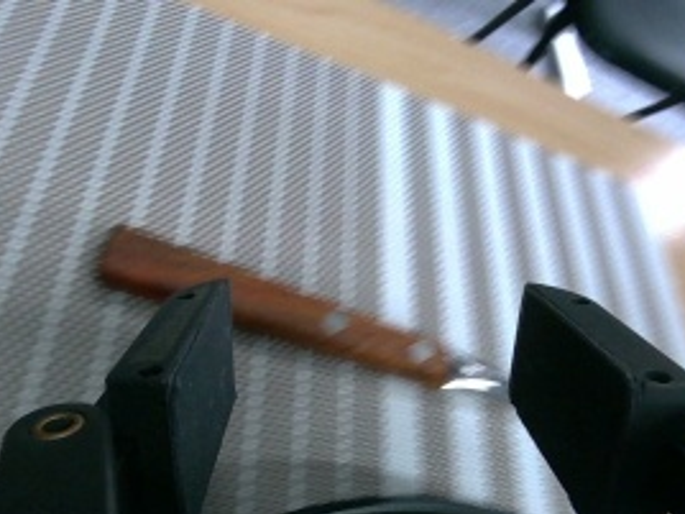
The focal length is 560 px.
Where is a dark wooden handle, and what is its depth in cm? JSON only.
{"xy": [149, 267], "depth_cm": 13.8}
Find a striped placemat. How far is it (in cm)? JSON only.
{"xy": [14, 124], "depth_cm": 15.1}
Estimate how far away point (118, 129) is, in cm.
16.4
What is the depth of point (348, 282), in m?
0.173
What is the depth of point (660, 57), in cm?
84.3
